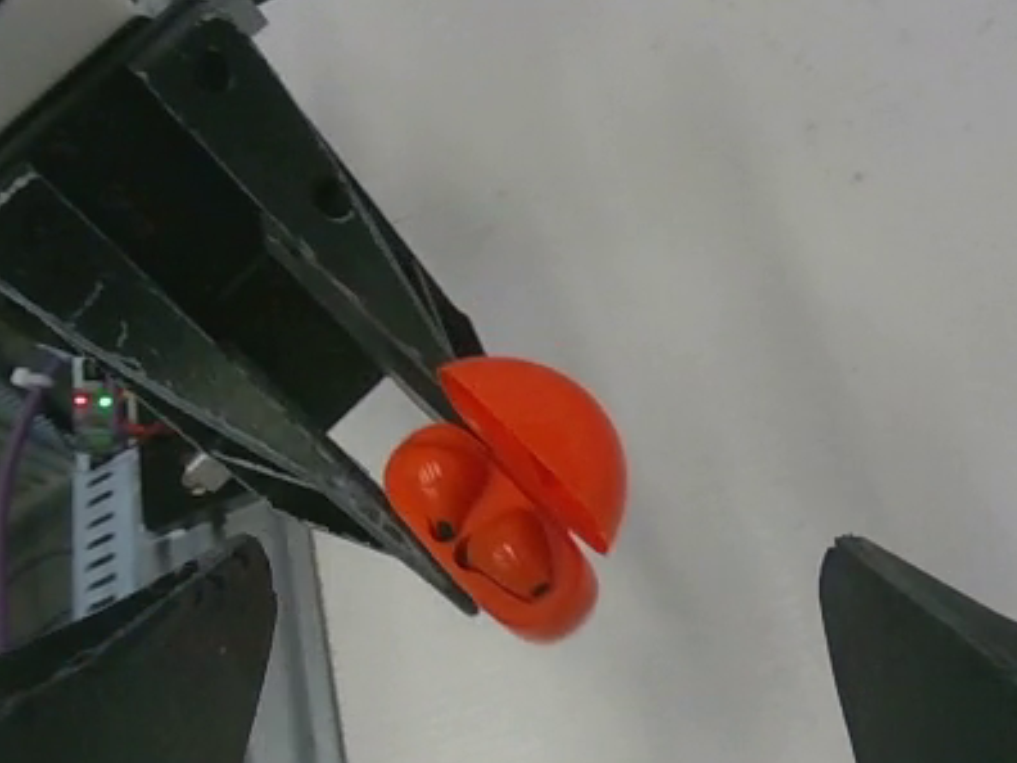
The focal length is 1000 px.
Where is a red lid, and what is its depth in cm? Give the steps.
Pixel: (545, 430)
Opposite edges: (471, 357), (622, 508)
Size in the image = sqrt((622 - 471)^2 + (508 - 357)^2) = 214 px
Actual size ≈ 3.9 cm
Distance from the camera = focal length * actual size / size in the image = 1000 * 3.9 / 214 = 18.2 cm
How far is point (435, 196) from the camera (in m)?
0.491
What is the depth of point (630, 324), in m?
0.426
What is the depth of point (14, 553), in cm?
50.3
